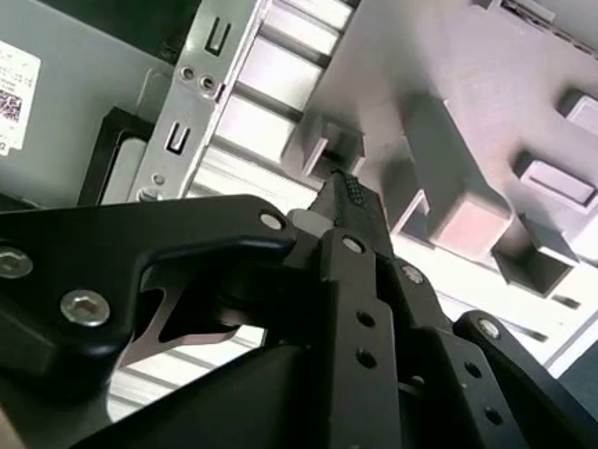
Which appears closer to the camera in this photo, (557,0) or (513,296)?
(557,0)

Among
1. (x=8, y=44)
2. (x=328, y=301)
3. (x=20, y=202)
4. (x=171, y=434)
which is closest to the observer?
(x=171, y=434)

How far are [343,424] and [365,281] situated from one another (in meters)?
0.044

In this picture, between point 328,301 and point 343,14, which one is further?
point 343,14

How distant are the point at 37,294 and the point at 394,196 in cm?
31.0

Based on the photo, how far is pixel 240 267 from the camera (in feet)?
0.359

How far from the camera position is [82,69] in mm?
191

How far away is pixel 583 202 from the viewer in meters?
0.366

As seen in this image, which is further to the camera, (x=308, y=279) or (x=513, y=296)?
(x=513, y=296)

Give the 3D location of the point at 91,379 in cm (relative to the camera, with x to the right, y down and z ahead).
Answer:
(-2.8, 2.1, 7.4)

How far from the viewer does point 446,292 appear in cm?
42.7

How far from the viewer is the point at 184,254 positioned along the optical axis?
0.097 m

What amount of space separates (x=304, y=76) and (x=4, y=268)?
0.291 m

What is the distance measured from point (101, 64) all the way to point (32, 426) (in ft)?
0.485

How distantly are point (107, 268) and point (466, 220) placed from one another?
175 millimetres

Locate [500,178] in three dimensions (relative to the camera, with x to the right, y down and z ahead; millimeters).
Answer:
(136, -31, 369)

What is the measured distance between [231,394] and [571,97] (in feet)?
1.079

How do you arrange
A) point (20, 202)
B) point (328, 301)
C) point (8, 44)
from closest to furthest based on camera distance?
1. point (328, 301)
2. point (8, 44)
3. point (20, 202)

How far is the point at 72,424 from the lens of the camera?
0.238 feet

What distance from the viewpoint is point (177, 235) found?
9.9 centimetres

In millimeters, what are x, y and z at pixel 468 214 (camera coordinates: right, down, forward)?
(71, -4, 227)

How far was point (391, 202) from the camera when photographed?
1.204 ft

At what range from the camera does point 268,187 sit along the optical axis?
387 mm
